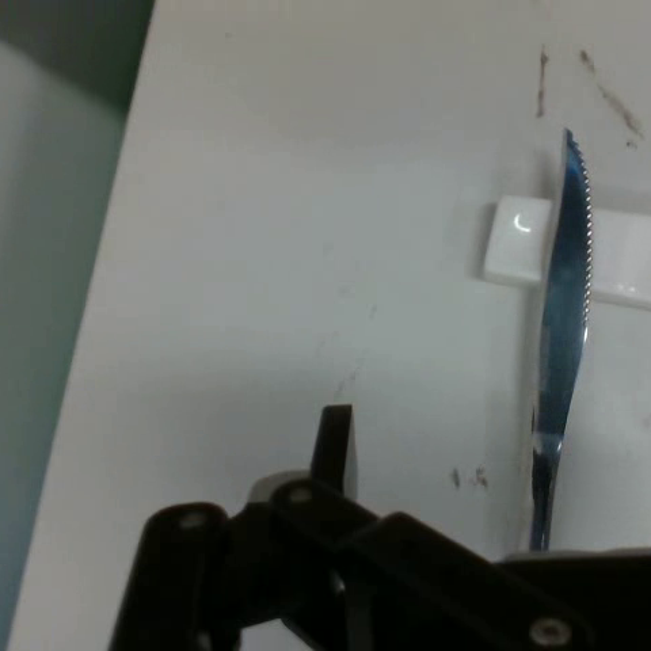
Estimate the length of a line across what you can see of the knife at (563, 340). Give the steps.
Physical span: about 1.5 cm
Endpoints: (540, 338), (583, 343)
Span in pixels = sqrt((583 - 540)^2 + (343 - 338)^2) = 43 px
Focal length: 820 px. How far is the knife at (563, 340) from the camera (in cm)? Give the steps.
Depth = focal length * physical span / span in pixels = 820 * 1.5 / 43 = 28.6 cm
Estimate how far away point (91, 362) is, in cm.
35.4
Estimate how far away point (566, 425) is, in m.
0.300
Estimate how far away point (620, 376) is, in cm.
29.9
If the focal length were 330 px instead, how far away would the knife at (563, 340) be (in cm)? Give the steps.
Depth = focal length * physical span / span in pixels = 330 * 1.5 / 43 = 11.5 cm
